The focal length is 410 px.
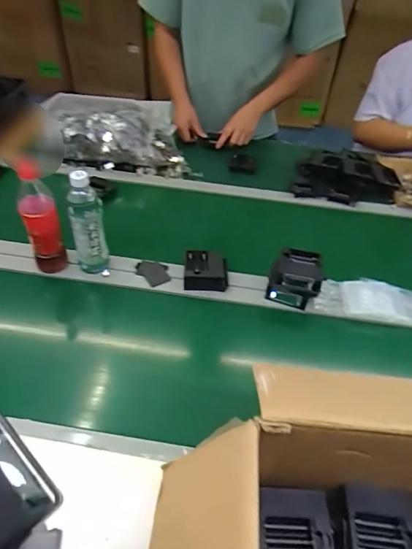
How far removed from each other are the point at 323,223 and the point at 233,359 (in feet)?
2.704

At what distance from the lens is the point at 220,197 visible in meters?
1.126

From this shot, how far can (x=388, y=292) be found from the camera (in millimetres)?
833

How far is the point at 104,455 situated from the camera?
613mm

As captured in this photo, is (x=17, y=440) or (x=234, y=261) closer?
(x=17, y=440)

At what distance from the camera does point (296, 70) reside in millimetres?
1216

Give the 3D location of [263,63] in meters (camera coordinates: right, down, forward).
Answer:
(0.171, -0.631, 1.233)

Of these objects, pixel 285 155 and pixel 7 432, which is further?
pixel 285 155

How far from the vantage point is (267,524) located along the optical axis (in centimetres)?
47.1

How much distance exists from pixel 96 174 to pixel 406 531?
106.4 centimetres

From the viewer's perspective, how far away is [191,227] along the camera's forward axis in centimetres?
125.9

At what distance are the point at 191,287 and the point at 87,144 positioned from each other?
1.889 ft

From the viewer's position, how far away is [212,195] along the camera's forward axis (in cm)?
112.5

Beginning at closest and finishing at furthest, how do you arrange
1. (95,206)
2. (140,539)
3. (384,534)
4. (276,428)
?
(276,428)
(384,534)
(140,539)
(95,206)

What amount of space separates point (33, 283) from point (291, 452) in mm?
703

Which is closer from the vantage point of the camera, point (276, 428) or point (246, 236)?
point (276, 428)

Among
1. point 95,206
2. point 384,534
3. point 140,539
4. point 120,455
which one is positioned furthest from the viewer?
point 95,206

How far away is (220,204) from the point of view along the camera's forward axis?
1149 millimetres

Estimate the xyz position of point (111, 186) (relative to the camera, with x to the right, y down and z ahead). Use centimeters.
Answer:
(-26.3, -24.5, 114.9)

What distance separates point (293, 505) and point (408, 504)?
0.471ft

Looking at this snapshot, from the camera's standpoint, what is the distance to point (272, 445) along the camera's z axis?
0.428 metres

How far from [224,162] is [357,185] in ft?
1.231

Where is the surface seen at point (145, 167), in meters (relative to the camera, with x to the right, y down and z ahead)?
(-0.171, -0.304, 1.175)
